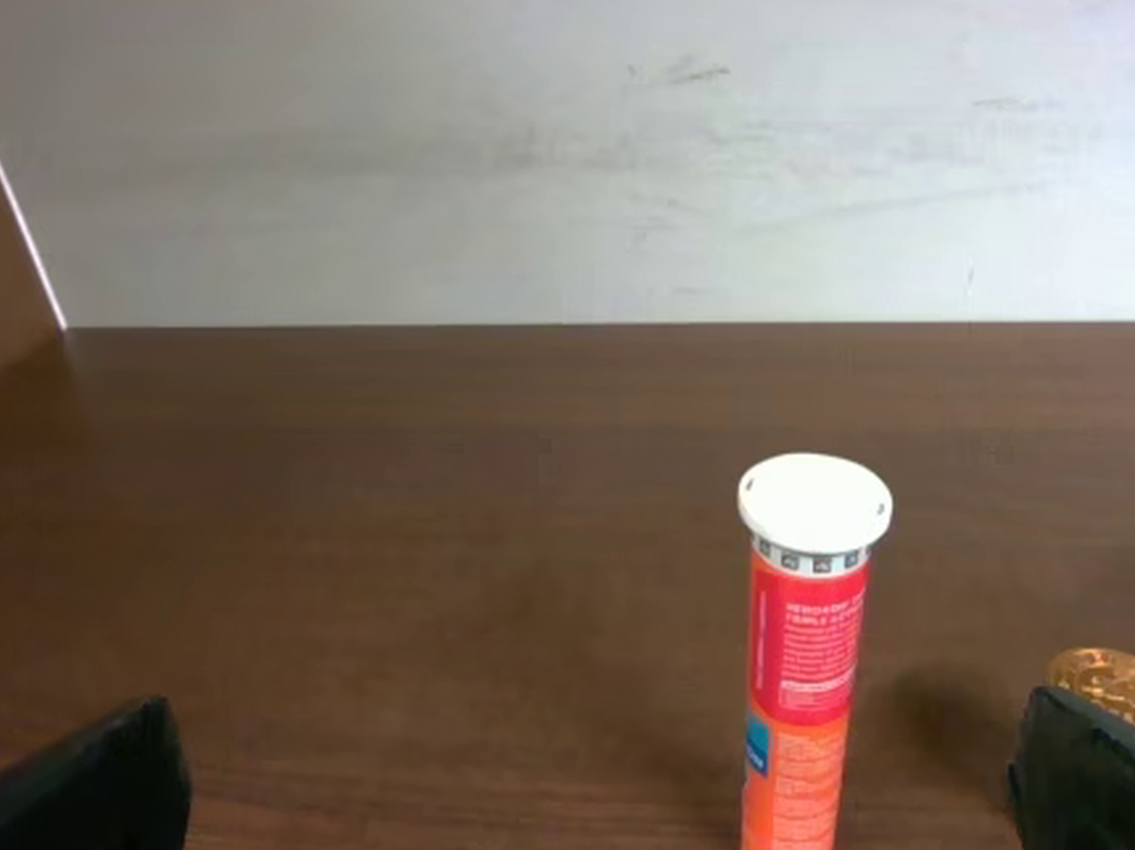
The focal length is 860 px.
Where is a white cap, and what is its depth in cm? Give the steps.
Pixel: (811, 497)
Opposite edges: (740, 504), (890, 504)
Apparent size = 890 - 740 = 150 px
Physical size ≈ 3.2 cm
Depth = focal length * physical size / apparent size = 860 * 3.2 / 150 = 18.3 cm
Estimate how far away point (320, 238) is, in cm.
63.5
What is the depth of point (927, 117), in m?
0.537
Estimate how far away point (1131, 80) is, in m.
0.510
